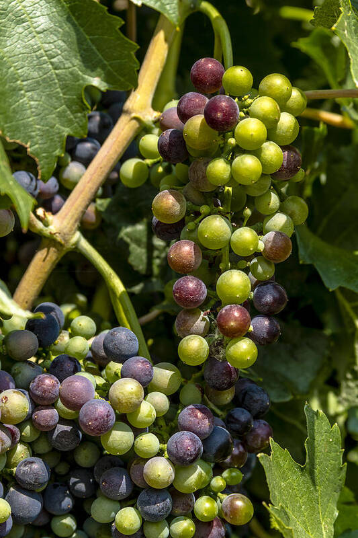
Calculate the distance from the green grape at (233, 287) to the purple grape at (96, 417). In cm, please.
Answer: roughly 6.3 cm
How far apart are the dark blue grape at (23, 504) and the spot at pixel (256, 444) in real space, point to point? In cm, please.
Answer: roughly 8.7 cm
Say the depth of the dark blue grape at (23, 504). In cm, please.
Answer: roughly 32.3 cm
